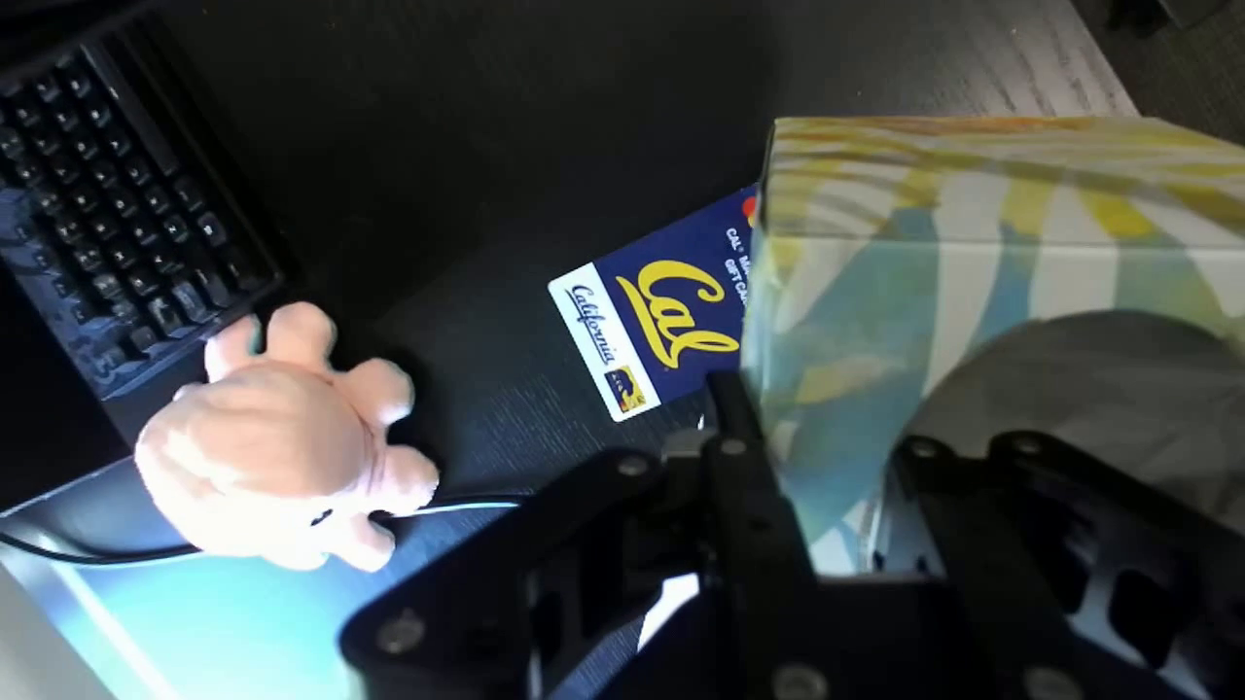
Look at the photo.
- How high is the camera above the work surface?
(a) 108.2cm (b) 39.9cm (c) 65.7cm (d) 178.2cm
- (b)
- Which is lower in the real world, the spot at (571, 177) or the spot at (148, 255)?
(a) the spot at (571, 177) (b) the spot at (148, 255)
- (a)
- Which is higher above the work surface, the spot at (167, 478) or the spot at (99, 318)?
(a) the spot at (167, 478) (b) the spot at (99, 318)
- (a)
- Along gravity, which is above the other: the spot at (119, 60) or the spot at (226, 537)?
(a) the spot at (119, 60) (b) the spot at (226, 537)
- (b)
